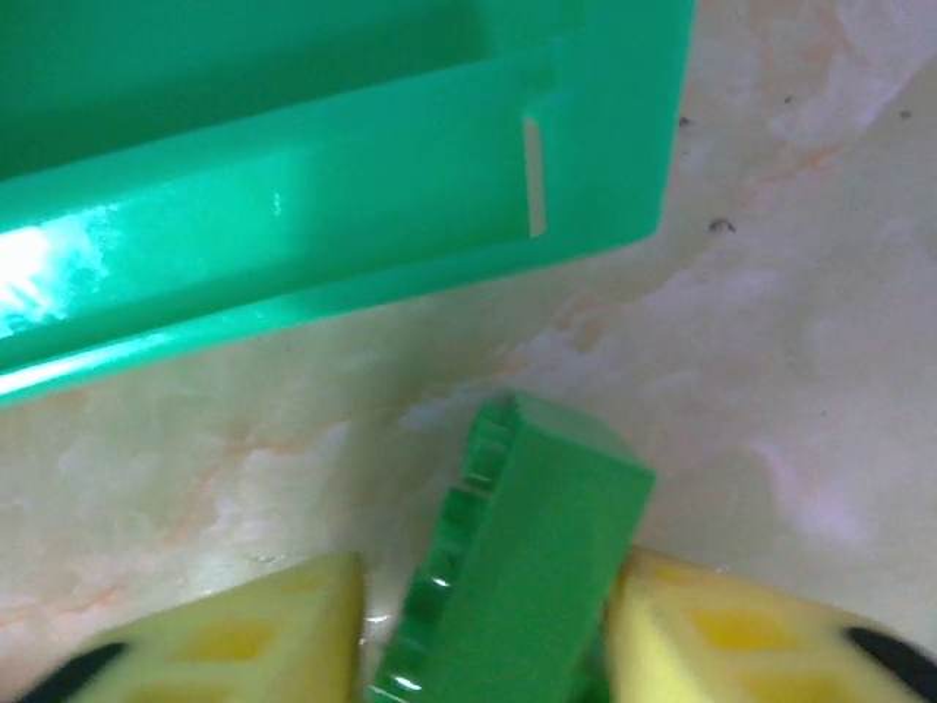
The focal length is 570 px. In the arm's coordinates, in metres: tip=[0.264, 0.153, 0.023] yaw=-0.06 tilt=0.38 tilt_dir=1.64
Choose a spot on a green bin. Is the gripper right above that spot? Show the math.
Green bin: at (337, 220)
Where the gripper would land: (483, 575)
Error right in the picture ≈ -0.014 m
Error up in the picture ≈ 0.053 m
Picture right, in the arm's axes = (cos(yaw), sin(yaw)) = (cos(-0.06), sin(-0.06)) = (0.998, -0.060)
Picture up, in the arm's axes = (-sin(yaw), cos(yaw)) = (0.060, 0.998)
Move = error right × picture right + error up × picture up = -0.014 × (0.998, -0.060) + 0.053 × (0.060, 0.998) = (-0.011, 0.054) m
Goal = tip + move = (0.264, 0.153) + (-0.011, 0.054) = (0.253, 0.207) m
Length of the move = √((-0.011)² + 0.054²) = 0.055 m
Lined up (within 0.02 m)? 0.055 ≥ 0.02, so no
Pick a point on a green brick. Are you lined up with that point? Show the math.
Green brick: at (536, 557)
Where the gripper would land: (483, 575)
Error right in the picture ≈ 0.007 m
Error up in the picture ≈ 0.010 m
Picture right, in the arm's axes = (cos(yaw), sin(yaw)) = (cos(-0.06), sin(-0.06)) = (0.998, -0.060)
Picture up, in the arm's axes = (-sin(yaw), cos(yaw)) = (0.060, 0.998)
Move = error right × picture right + error up × picture up = 0.007 × (0.998, -0.060) + 0.010 × (0.060, 0.998) = (0.008, 0.010) m
Goal = tip + move = (0.264, 0.153) + (0.008, 0.010) = (0.272, 0.163) m
Length of the move = √(0.008² + 0.010²) = 0.013 m
Lined up (within 0.02 m)? 0.013 < 0.02, so yes
